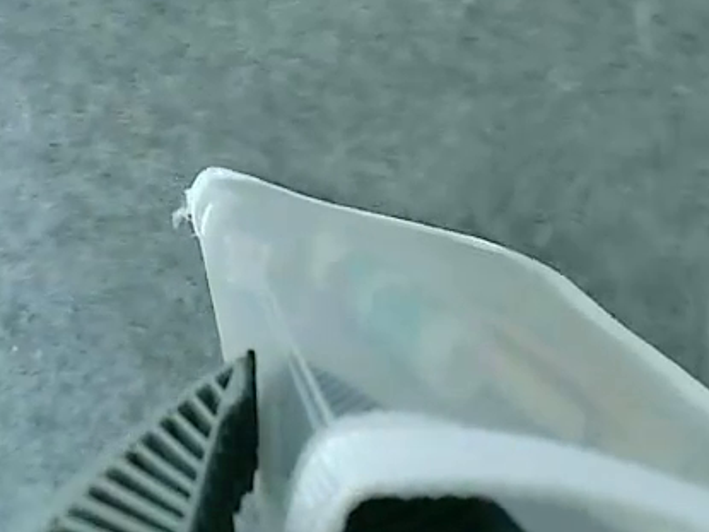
the spot at pixel (494, 16) depth: 32.3 centimetres
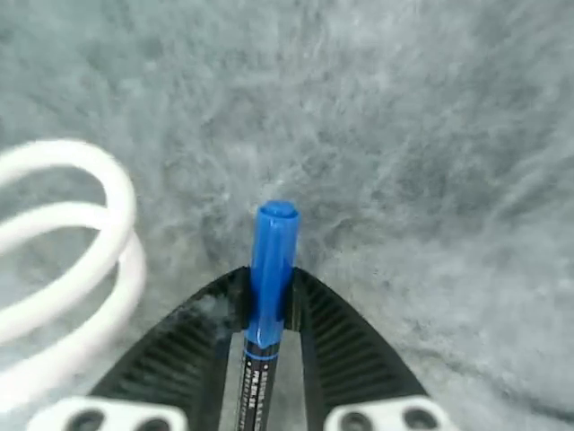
the spot at pixel (242, 153) depth: 13.0 centimetres
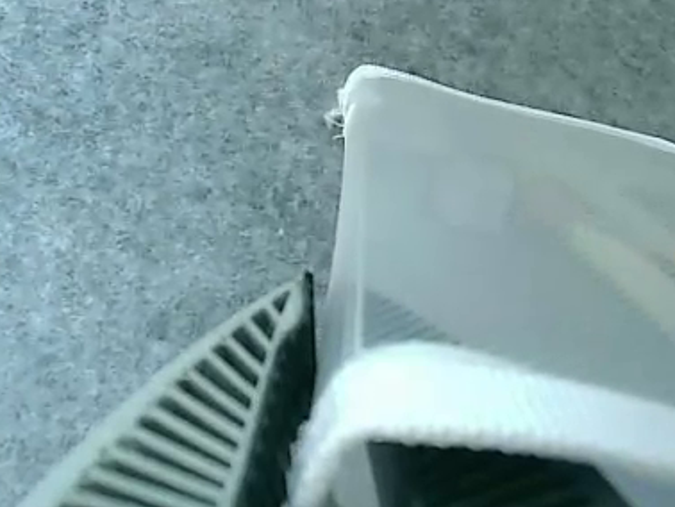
the spot at pixel (50, 302) depth: 25.4 centimetres
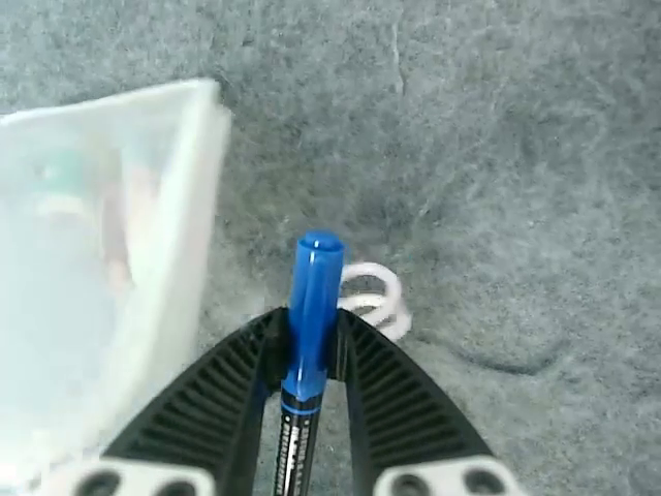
the spot at pixel (195, 143) depth: 24.3 centimetres
